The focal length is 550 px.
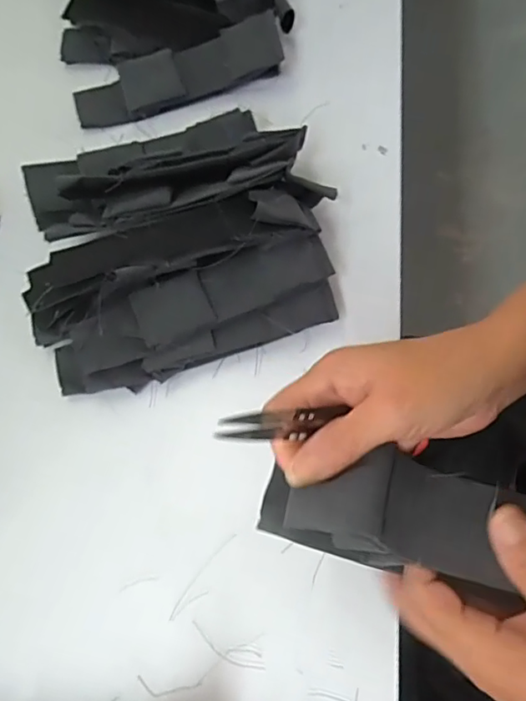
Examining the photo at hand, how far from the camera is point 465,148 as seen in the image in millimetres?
1376

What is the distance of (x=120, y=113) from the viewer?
53.3cm

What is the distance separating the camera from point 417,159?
1.386 meters

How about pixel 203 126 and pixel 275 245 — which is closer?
pixel 275 245

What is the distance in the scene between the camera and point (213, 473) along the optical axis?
409mm

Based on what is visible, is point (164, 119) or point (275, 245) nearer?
point (275, 245)

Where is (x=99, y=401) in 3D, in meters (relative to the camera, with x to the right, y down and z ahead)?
(-0.124, 0.040, 0.433)

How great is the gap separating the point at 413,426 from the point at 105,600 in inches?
10.79

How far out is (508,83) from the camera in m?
1.378

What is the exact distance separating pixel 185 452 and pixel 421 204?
113.6 centimetres

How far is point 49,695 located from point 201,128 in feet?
1.474

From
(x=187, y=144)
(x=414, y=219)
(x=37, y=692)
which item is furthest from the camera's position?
(x=414, y=219)

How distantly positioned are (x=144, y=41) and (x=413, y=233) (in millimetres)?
923

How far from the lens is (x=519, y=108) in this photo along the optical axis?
139.4cm

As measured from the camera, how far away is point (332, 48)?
0.551m

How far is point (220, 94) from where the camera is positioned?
1.718 feet

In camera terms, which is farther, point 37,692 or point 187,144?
point 187,144

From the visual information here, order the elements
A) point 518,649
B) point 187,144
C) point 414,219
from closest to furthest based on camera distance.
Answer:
point 518,649, point 187,144, point 414,219

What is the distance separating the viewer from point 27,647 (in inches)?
15.07

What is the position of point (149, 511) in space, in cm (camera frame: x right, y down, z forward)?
(-8.2, 11.7, 40.7)

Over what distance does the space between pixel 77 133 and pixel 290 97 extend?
0.205 meters

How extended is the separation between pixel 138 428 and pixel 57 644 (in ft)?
0.508

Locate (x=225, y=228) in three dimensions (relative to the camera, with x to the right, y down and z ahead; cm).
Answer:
(-2.6, -9.0, 41.2)
